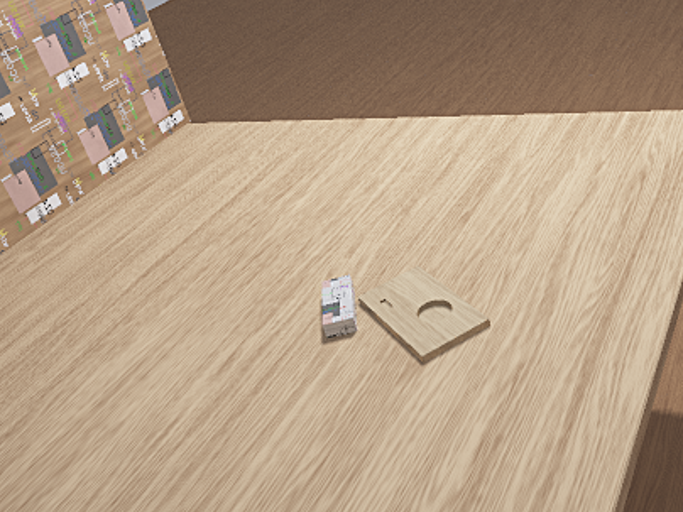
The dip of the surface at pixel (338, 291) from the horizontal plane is 0 deg.
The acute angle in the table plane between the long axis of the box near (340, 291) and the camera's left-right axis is 88 deg.
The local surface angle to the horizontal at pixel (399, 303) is 1 deg.
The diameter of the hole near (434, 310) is 4 cm.
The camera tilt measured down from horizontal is 30 deg.
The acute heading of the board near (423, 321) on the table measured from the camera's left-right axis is 64 deg.
